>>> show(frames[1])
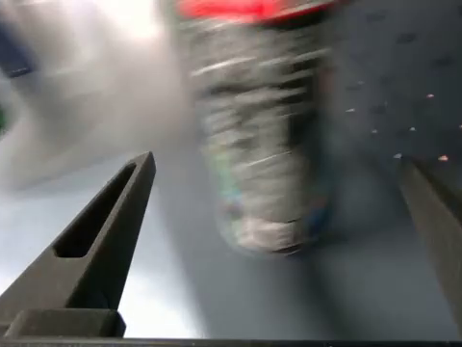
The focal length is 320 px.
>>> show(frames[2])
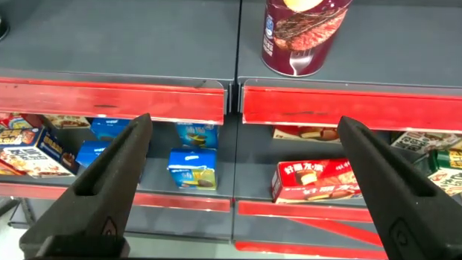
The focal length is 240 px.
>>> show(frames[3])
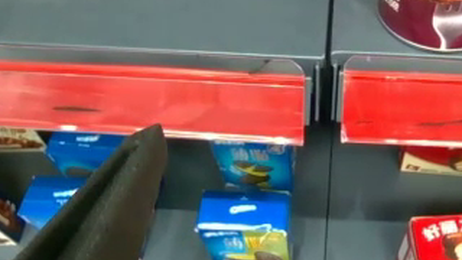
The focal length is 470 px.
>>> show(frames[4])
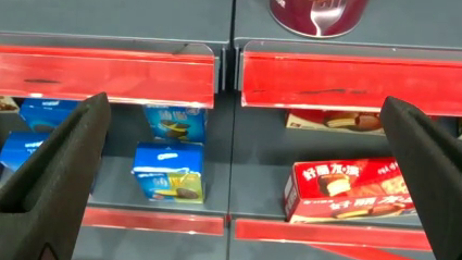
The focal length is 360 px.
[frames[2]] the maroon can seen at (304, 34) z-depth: 195 millimetres
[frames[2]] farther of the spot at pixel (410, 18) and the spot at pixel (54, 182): The spot at pixel (54, 182)
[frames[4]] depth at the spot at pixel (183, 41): 236 millimetres
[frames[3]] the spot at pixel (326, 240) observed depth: 567 millimetres
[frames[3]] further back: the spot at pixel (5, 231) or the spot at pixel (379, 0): The spot at pixel (5, 231)
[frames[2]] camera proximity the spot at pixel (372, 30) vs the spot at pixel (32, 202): The spot at pixel (372, 30)
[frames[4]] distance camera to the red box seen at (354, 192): 481 millimetres
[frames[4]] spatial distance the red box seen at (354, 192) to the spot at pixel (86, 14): 392 millimetres
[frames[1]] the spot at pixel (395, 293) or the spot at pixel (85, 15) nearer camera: The spot at pixel (395, 293)
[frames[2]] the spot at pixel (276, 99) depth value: 234 millimetres
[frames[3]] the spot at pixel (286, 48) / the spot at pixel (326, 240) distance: 381 millimetres
